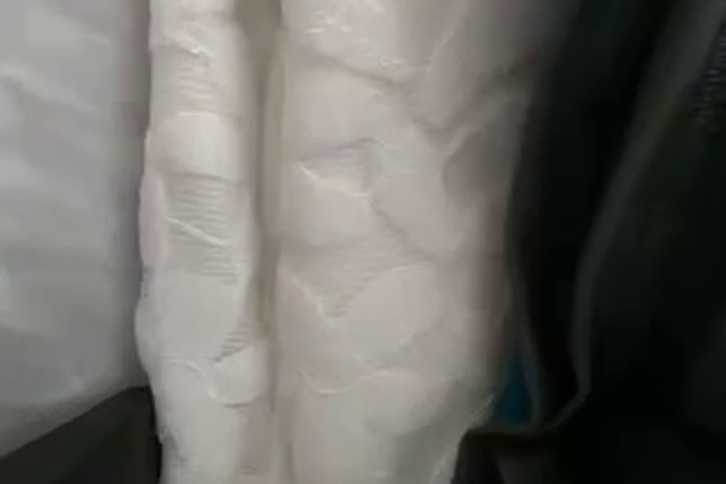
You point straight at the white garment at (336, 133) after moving 0.005 m to the left and 0.043 m up.
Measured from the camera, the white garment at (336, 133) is 0.095 m away.
